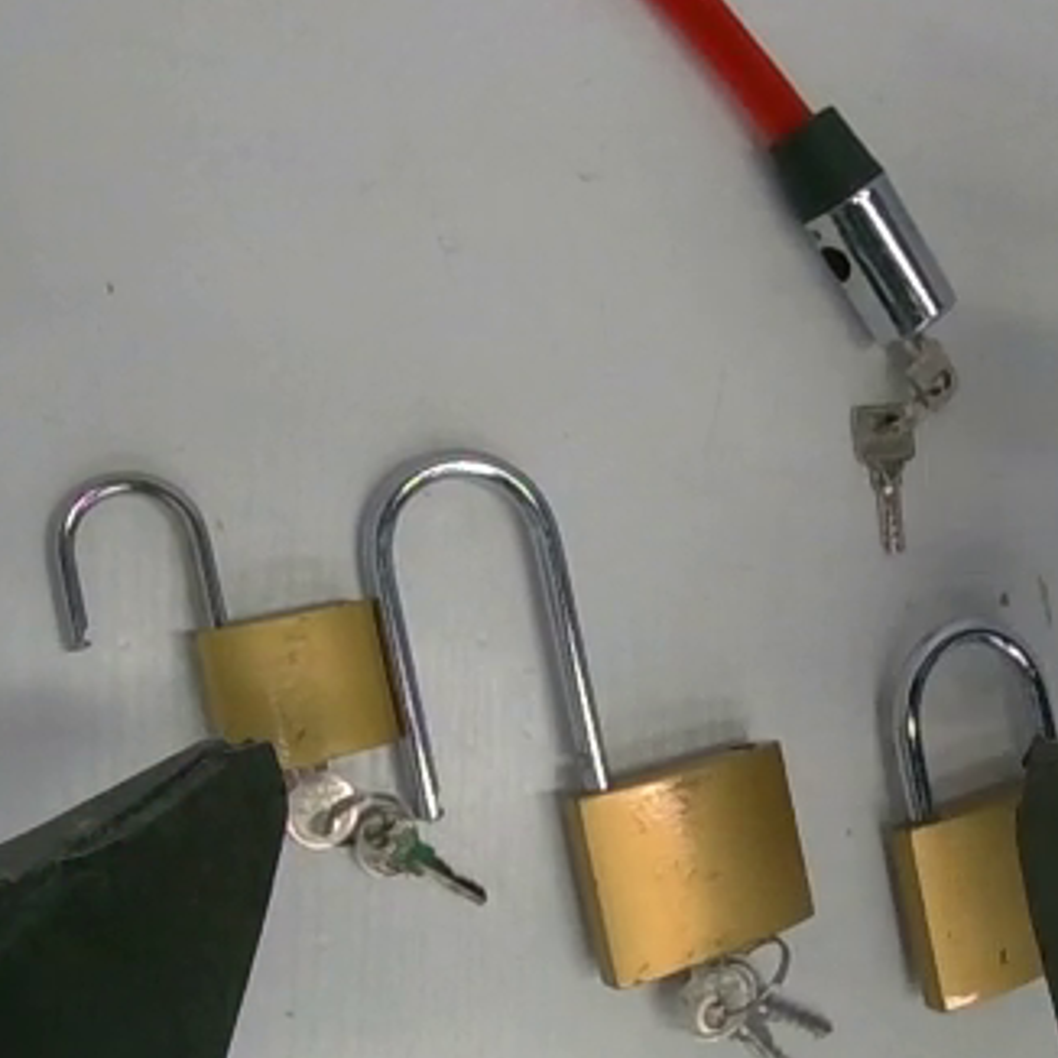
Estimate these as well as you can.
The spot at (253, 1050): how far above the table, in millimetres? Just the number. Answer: 0
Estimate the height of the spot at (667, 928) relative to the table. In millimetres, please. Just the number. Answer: 15
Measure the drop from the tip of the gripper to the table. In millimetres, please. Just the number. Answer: 139
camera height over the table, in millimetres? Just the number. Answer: 271
